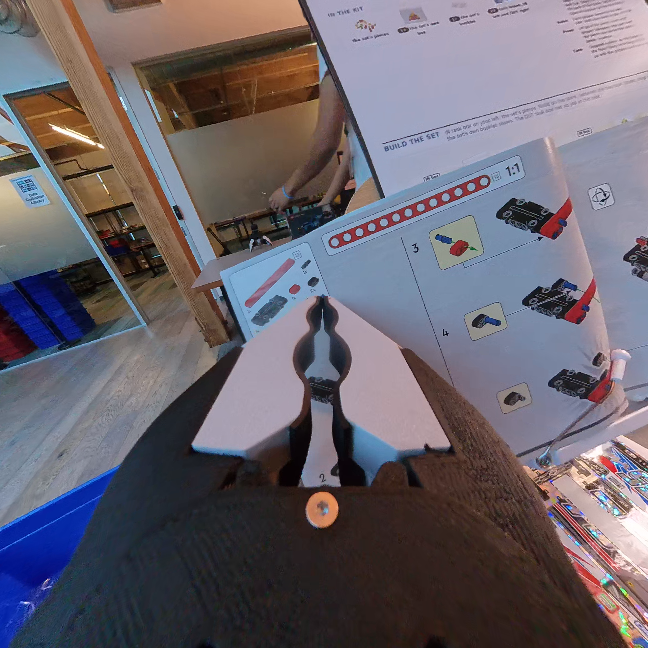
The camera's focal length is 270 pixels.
Range to pixel (32, 39), in meters?

Maybe 2.26 m.

Range to pixel (518, 125), in meters?

Maybe 0.20 m.

Range to pixel (2, 445), in meters?

Maybe 1.90 m.

Range to pixel (133, 223), in meters?

Maybe 4.69 m.

Range to pixel (174, 166), in meters?

Maybe 2.89 m.

Range to pixel (421, 453), in meters?

Maybe 0.06 m.

